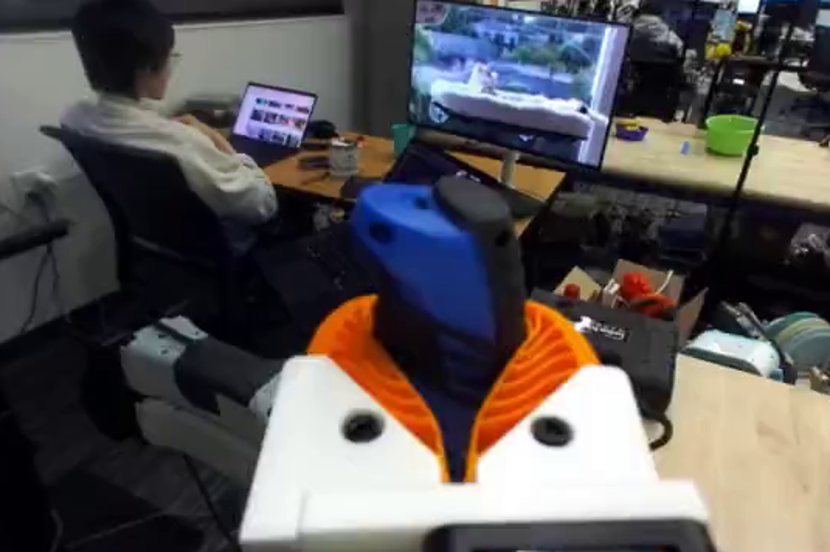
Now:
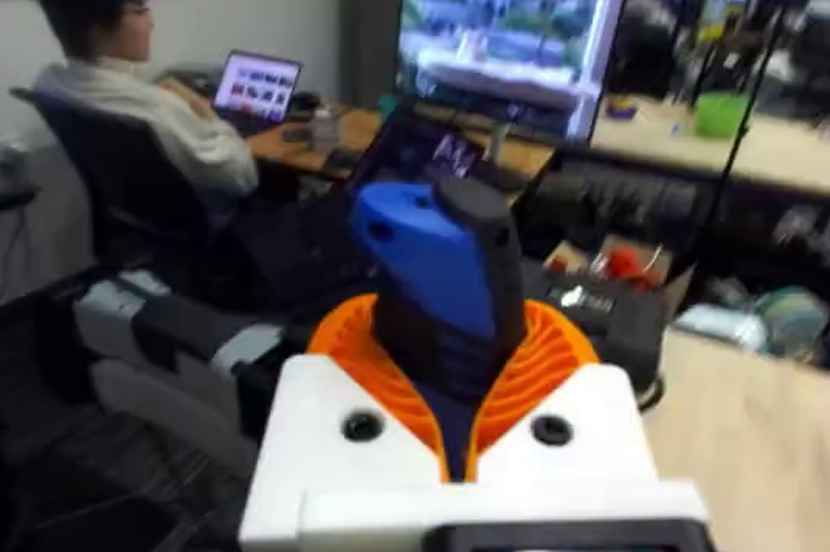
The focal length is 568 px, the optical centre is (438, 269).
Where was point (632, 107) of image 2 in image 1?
[641, 127]
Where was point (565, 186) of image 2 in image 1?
[576, 203]
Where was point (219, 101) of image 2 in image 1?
[238, 131]
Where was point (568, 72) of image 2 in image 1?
[577, 101]
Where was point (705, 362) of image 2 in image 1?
[717, 387]
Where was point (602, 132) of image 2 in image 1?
[612, 154]
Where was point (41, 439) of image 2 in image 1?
[68, 463]
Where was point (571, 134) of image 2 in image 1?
[582, 159]
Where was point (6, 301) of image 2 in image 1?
[34, 327]
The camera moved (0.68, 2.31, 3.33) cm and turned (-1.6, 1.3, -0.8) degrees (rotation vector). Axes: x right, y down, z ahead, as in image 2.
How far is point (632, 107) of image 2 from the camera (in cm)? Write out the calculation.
Same point in image 1: (641, 127)
Lens distortion: small
With the camera's turn undone = (641, 127) rotated by (1.6, -1.3, 0.8) degrees = (630, 114)
Disparity in y = 114 − 107 = 7 px, too small to triangulate
Estimated depth ≈ 227.1 cm
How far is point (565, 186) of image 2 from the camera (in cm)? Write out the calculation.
Same point in image 1: (576, 203)
Lens distortion: small
With the camera's turn undone = (576, 203) rotated by (1.6, -1.3, 0.8) degrees = (564, 189)
Disparity in y = 189 − 186 = 3 px, too small to triangulate
Estimated depth ≈ 260.0 cm
